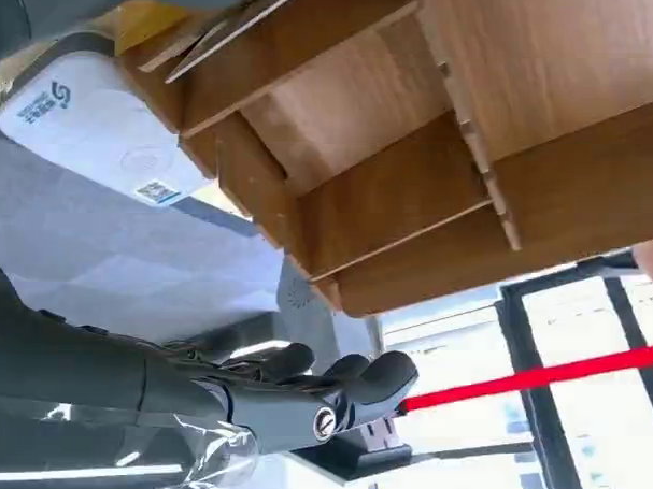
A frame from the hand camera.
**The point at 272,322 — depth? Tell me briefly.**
Depth: 3161mm.

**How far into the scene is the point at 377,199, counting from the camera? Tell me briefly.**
Estimated at 235mm.

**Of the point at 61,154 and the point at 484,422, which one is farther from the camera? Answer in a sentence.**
The point at 484,422 is the farther one.

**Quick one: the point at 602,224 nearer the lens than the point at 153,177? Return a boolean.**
true

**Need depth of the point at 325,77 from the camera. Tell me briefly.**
Depth: 213mm.

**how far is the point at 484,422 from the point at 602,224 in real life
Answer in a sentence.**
The distance is about 3408mm.

